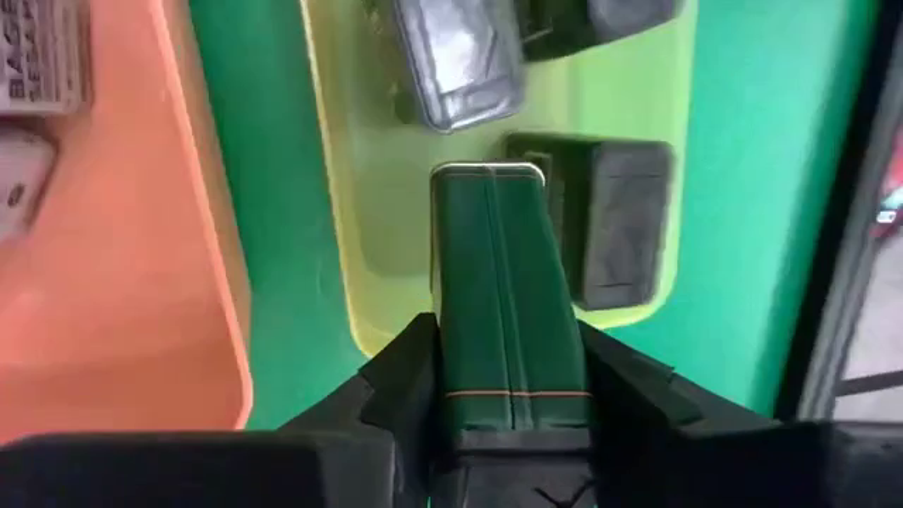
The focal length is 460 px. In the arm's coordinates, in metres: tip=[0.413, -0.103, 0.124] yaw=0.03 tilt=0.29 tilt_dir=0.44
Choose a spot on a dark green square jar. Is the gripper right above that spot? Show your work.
Dark green square jar: at (491, 268)
Where the gripper would land: (415, 237)
Gap right in the picture ≈ -0.006 m (measured in the arm's xy plane; from this camera angle, the point appears right of the landing spot)
Gap up in the picture ≈ 0.019 m (measured in the arm's xy plane; from this camera angle, the point appears below the landing spot)
Picture right, in the arm's axes = (cos(yaw), sin(yaw)) = (cos(0.03), sin(0.03)) = (1.000, 0.030)
Picture up, in the arm's axes = (-sin(yaw), cos(yaw)) = (-0.030, 1.000)
Move = gap right × picture right + gap up × picture up = -0.006 × (1.000, 0.030) + 0.019 × (-0.030, 1.000) = (-0.007, 0.019) m
New position = tip + move = (0.413, -0.103) + (-0.007, 0.019) = (0.406, -0.084) m
Length of the move = √((-0.007)² + 0.019²) = 0.02025 m
Lined up (within 0.02 m)? 0.02025 ≥ 0.02, so no
